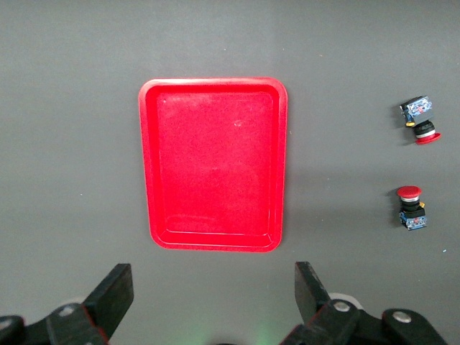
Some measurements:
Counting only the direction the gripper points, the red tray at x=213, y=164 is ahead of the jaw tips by 39.1 cm.
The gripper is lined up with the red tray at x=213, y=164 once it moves 2.7 cm left and 5.1 cm up.
